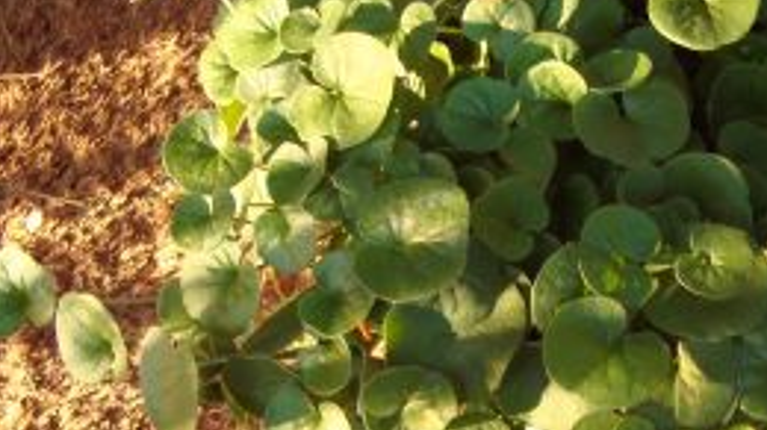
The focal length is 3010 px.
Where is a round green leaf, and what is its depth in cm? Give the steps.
Position in the image: (603, 354)
Edges: (547, 325), (665, 387)
Size in the image = sqrt((665 - 547)^2 + (387 - 325)^2) = 133 px
Real size ≈ 3.1 cm
Distance from the camera = focal length * real size / size in the image = 3010 * 3.1 / 133 = 70.2 cm
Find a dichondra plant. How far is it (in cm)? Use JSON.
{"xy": [620, 234], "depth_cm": 71.0}
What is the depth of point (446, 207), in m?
0.70
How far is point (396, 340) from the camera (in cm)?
73.0
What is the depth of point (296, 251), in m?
0.72
